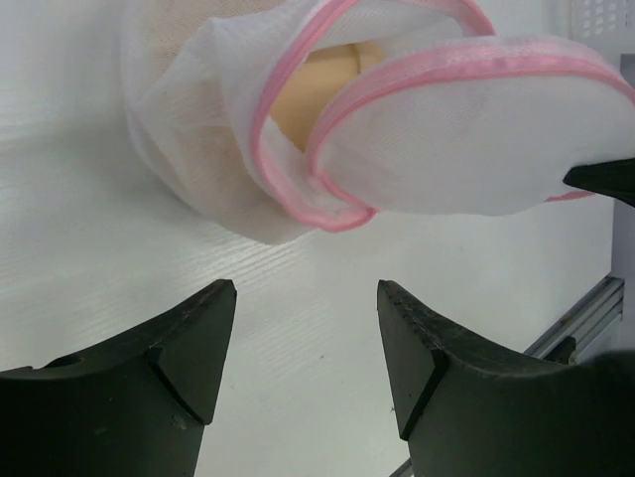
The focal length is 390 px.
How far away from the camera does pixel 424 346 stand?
0.085 metres

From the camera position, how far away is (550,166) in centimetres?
17.4

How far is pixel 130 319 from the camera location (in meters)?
0.223

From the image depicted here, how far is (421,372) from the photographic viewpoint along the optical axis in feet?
0.292

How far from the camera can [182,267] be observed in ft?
0.775

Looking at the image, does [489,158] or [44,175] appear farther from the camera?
[44,175]

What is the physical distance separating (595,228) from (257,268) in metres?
0.590

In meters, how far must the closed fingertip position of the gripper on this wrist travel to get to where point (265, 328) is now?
0.139

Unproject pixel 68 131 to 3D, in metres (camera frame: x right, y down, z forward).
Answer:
(-0.126, -0.056, 0.192)

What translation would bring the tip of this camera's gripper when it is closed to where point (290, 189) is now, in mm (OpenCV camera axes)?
(-8, -42, 33)

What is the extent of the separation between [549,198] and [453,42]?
0.105 metres

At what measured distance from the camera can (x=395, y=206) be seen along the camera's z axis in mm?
203

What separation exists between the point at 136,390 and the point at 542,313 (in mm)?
586

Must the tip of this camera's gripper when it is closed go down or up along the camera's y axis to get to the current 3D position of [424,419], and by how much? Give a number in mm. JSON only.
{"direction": "down", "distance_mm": 24}

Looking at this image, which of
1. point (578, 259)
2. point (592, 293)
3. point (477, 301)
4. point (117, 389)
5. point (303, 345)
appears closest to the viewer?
point (117, 389)

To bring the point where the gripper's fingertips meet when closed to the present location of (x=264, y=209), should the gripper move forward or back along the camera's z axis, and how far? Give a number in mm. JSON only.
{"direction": "forward", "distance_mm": 60}

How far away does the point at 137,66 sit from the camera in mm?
205

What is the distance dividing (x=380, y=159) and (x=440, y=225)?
224 mm

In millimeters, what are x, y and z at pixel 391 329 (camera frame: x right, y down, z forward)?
(23, 27, 124)

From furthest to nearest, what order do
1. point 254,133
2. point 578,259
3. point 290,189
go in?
1. point 578,259
2. point 290,189
3. point 254,133

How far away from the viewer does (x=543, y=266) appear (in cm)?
52.0

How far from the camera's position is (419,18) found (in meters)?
0.174

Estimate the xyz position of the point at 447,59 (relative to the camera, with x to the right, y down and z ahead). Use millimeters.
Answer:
(45, -65, 136)

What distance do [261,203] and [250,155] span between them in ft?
0.163

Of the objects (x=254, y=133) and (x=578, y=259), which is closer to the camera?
(x=254, y=133)

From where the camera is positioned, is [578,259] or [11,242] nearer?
[11,242]

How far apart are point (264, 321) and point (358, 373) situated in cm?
11.4
